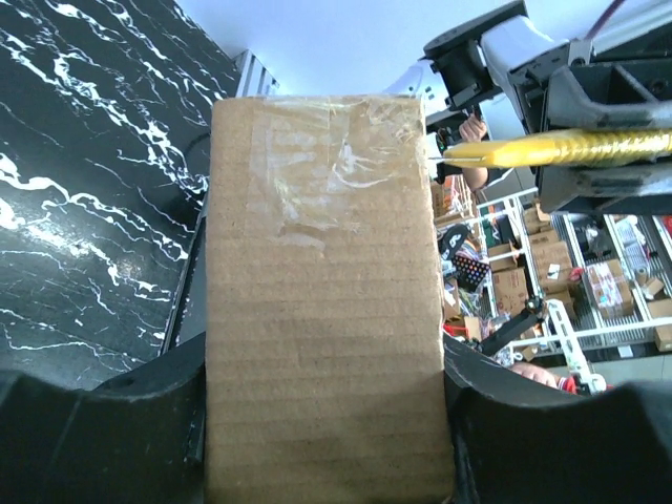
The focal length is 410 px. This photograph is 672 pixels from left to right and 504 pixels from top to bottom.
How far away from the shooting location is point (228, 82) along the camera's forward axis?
0.678 m

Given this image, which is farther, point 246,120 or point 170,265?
point 170,265

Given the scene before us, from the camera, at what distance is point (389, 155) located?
0.096 m

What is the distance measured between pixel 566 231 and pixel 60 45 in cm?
418.2

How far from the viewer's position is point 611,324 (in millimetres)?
3422

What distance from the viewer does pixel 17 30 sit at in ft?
1.326

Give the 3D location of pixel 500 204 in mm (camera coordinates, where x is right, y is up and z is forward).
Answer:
(1739, 552, 4363)

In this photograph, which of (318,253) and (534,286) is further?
(534,286)

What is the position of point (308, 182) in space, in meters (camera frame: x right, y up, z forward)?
(-0.007, 0.017, 0.093)

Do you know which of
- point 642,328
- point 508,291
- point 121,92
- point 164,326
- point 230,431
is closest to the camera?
point 230,431

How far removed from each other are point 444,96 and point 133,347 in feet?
1.553

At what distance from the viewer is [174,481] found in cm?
7.3

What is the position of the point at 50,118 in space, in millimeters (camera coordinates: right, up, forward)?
(-289, 139, 408)

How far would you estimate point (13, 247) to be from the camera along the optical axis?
35.1 cm

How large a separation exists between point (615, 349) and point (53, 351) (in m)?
4.154

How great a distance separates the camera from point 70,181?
0.409 m

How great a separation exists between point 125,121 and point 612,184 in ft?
1.677

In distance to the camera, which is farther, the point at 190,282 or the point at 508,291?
the point at 508,291

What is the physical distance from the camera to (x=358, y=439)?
8.5 centimetres

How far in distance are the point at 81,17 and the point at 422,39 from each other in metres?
0.539

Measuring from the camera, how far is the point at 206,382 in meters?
0.088

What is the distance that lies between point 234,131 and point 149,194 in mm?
441

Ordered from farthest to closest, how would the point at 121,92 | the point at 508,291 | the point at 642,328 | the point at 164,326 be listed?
the point at 508,291, the point at 642,328, the point at 121,92, the point at 164,326
